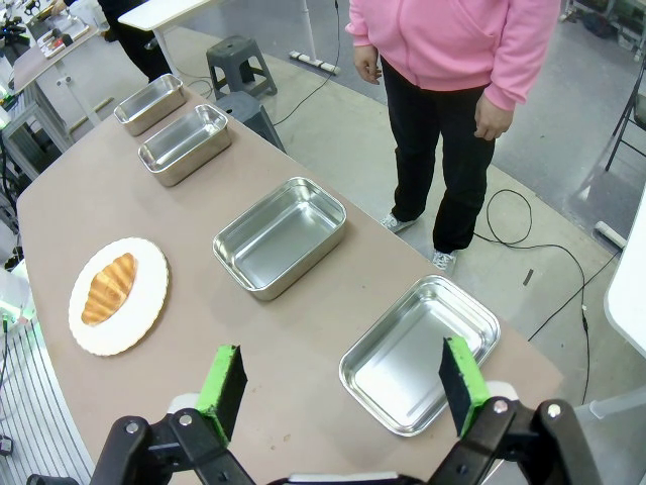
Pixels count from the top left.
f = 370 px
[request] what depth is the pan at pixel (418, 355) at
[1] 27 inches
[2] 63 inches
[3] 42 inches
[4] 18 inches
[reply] 4
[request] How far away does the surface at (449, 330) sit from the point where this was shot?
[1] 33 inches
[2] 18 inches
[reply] 2
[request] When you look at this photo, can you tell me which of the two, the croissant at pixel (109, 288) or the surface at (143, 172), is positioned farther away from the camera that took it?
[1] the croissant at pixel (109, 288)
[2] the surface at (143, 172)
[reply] 2
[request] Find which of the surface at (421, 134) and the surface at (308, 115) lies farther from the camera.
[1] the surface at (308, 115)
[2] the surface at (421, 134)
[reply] 1
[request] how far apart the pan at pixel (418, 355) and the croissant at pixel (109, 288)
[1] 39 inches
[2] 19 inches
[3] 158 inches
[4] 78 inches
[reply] 2
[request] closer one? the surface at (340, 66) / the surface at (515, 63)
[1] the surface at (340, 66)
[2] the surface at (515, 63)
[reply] 2
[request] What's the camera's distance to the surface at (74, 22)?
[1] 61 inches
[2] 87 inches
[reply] 1
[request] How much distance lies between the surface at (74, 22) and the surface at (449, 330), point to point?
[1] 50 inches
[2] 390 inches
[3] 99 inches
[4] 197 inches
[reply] 3
